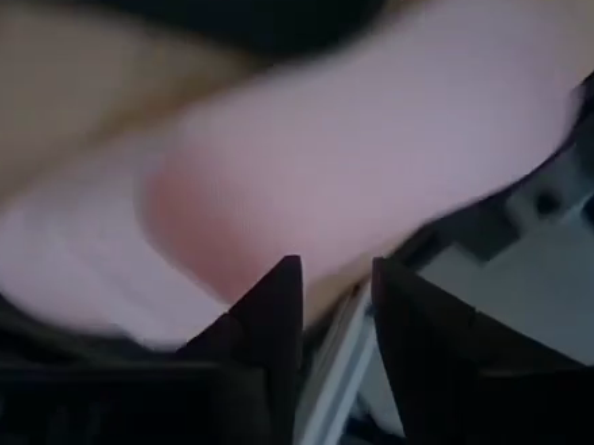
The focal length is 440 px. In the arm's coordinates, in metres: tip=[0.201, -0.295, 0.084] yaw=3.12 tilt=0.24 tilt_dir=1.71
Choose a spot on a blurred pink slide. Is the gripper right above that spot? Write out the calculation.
Blurred pink slide: pixel (267, 190)
Spot straight below the gripper: (318, 158)
Error right in the image ≈ -0.020 m
Error up in the image ≈ -0.014 m
Image right, in the arm's axes = (cos(yaw), sin(yaw)) = (cos(3.12), sin(3.12)) = (-1.000, 0.022)
Image up, in the arm's axes = (-sin(yaw), cos(yaw)) = (-0.022, -1.000)
Move = error right * image right + error up * image up = -0.020 * (-1.000, 0.022) + (-0.014) * (-0.022, -1.000) = (0.020, 0.014) m
Target = tip + move = (0.201, -0.295) + (0.020, 0.014) = (0.221, -0.281) m
Length of the move = sqrt(0.020^2 + 0.014^2) = 0.024 m
Lined up (within 0.02 m)? 0.024 >= 0.02, so no
